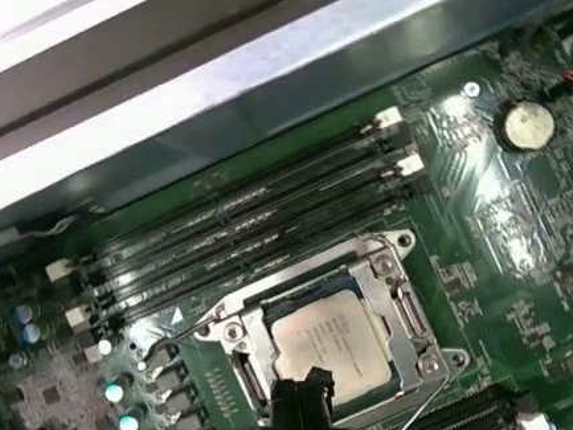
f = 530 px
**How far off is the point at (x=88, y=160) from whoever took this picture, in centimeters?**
7.7 centimeters

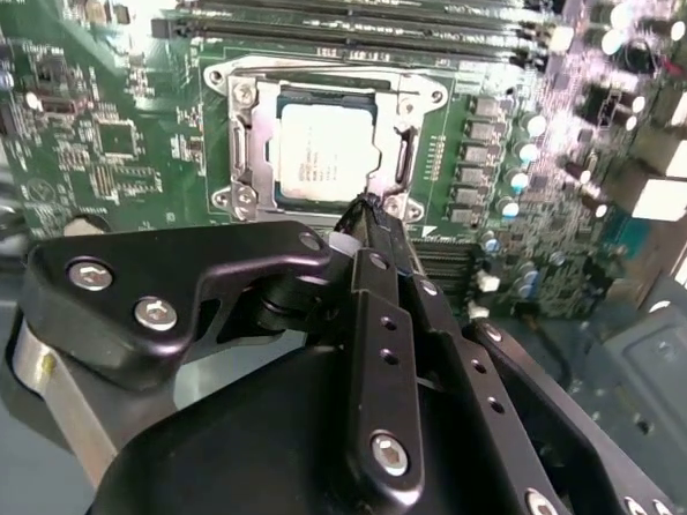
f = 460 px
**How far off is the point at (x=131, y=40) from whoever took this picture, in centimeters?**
18.3 centimeters

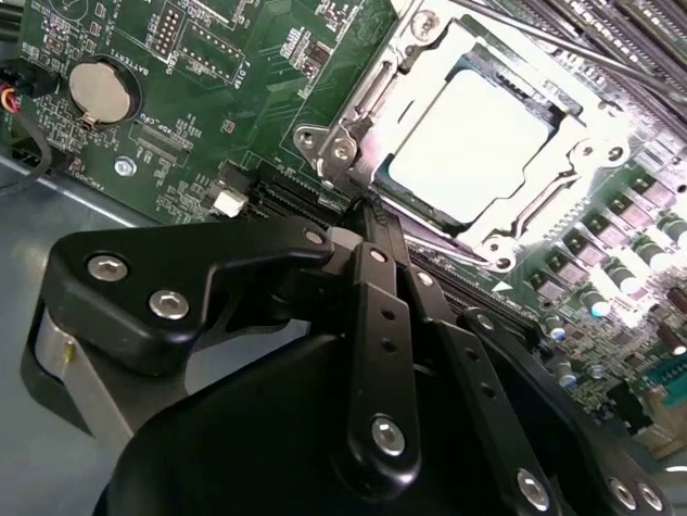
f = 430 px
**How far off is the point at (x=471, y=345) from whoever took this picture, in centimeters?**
10.0 centimeters

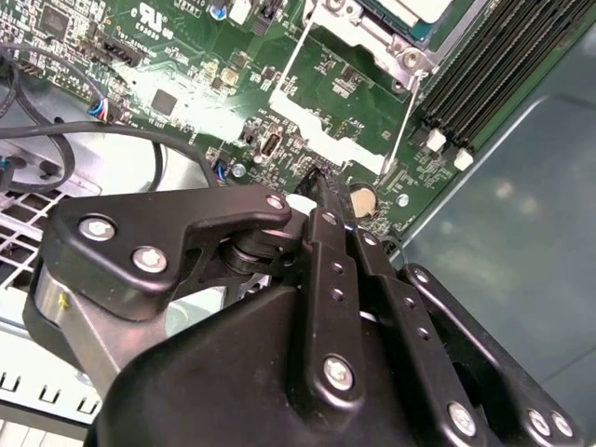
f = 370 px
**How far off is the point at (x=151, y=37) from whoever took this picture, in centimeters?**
17.9 centimeters

